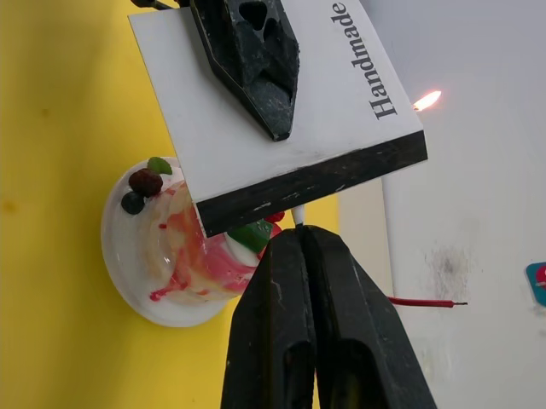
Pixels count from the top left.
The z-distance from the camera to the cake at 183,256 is 21.1 centimeters.
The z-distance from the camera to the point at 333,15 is 12.5 centimeters.
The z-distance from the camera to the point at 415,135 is 11.6 centimeters.
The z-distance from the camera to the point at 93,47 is 24.1 centimeters.
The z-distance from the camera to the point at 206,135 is 10.2 centimeters.
